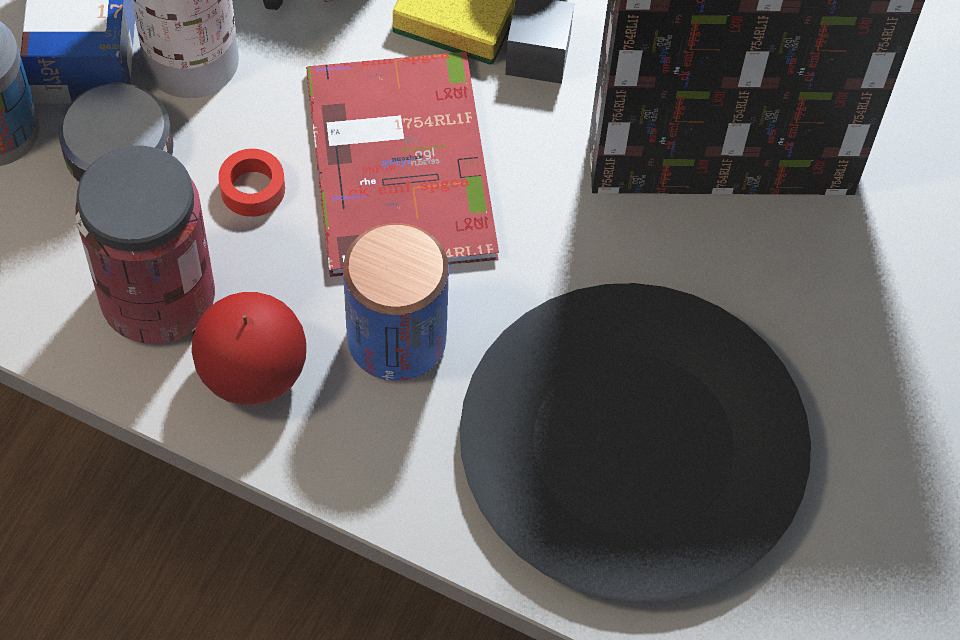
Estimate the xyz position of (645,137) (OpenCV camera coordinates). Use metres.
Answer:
(0.123, -0.136, 1.502)

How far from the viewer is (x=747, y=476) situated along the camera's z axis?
57.06 inches

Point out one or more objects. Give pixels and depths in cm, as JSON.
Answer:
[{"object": "can", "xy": [111, 124], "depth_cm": 154.5}]

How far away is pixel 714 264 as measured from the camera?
1.543 meters

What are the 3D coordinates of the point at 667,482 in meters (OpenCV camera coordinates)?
(0.135, 0.117, 1.449)

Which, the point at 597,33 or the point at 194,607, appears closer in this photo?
the point at 597,33

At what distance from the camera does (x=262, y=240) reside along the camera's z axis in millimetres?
1541

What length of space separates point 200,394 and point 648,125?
38.4 cm

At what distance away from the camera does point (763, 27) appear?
1.385 m

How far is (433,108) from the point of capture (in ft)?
5.217

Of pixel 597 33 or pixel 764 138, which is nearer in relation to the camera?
pixel 764 138

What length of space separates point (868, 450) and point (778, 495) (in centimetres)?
8.4

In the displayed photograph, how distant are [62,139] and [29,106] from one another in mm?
37

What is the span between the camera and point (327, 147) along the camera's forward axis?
157.0 centimetres

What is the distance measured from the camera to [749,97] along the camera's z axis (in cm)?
145.8

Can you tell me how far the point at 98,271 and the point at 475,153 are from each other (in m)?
0.321

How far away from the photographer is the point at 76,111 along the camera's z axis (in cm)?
155.0

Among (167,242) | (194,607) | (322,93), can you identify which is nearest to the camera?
(167,242)
